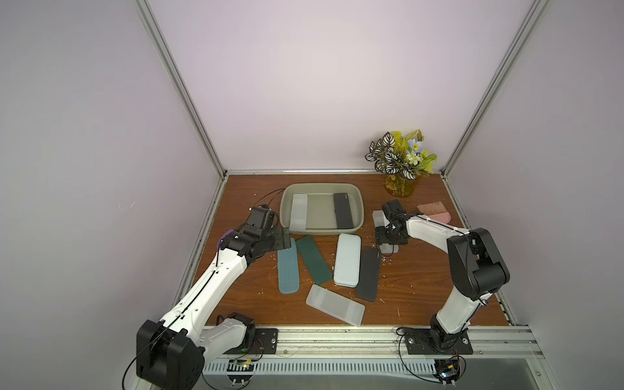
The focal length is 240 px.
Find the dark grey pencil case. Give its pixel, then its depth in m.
(368, 281), 0.856 m
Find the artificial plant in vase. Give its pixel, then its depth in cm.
(403, 160), 93.1 cm
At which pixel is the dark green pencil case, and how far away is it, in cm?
(319, 272), 89.5 cm
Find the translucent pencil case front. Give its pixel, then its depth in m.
(339, 307), 0.804 m
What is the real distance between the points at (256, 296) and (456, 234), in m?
0.682
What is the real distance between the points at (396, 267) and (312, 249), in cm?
33.1
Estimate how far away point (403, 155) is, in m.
0.942
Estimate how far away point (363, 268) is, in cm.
88.0
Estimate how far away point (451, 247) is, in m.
0.508
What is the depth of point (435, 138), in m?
1.086
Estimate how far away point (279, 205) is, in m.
1.026
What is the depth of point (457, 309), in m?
0.574
